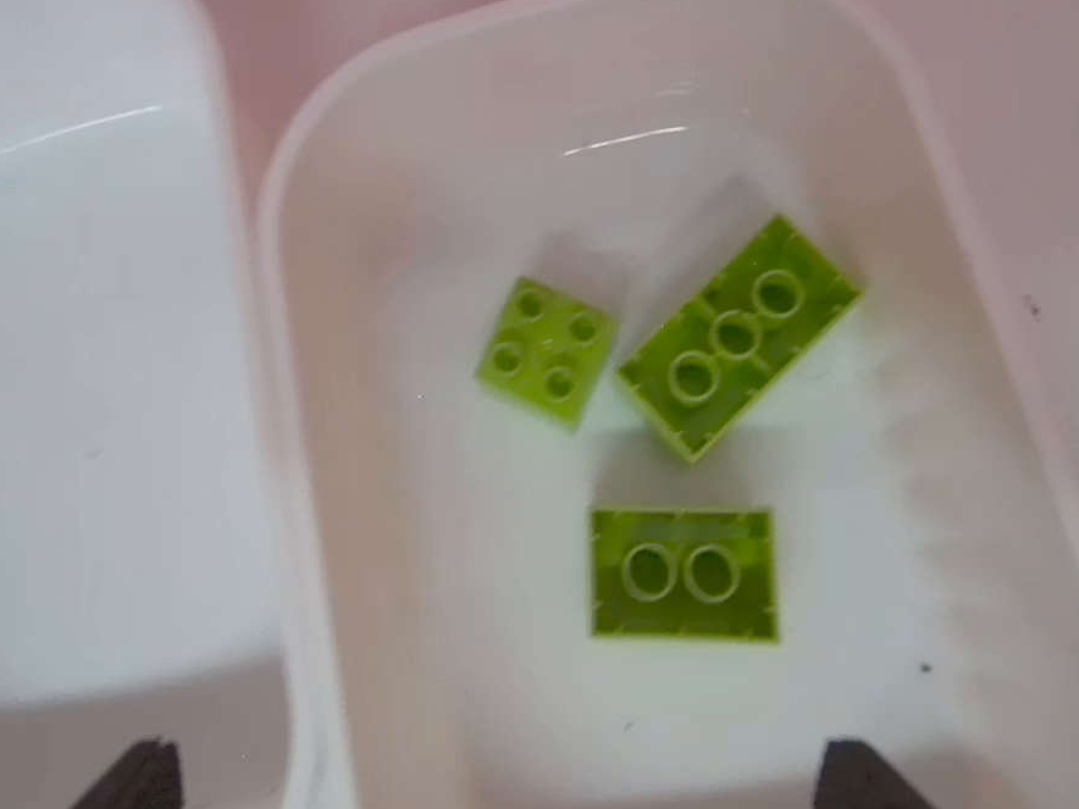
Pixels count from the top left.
Viewing this image upside down (turned, not mirrored), which side of the lime green lego at column 773, row 300 is the lime green brick at column 553, row 336 on, right or left?
right
If sunlight bounced off a mirror at the lime green brick at column 553, row 336 and landed on the lime green lego at column 773, row 300, which way in the frame would the reflected light travel, left or right?
right
